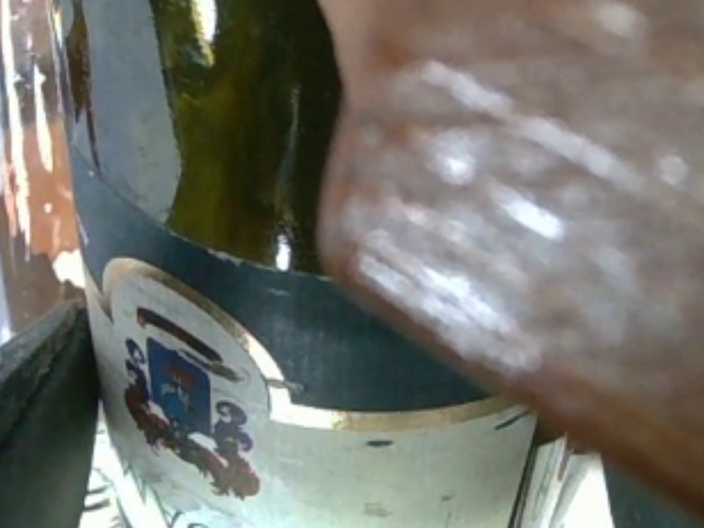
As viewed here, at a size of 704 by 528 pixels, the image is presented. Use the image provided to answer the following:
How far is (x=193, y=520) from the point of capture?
0.370ft

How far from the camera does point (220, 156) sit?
0.09m

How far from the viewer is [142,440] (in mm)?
95

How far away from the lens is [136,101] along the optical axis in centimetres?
8.7

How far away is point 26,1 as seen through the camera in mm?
197

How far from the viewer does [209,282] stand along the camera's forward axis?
91 mm

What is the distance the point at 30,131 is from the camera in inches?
8.04

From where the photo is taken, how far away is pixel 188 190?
0.09 m
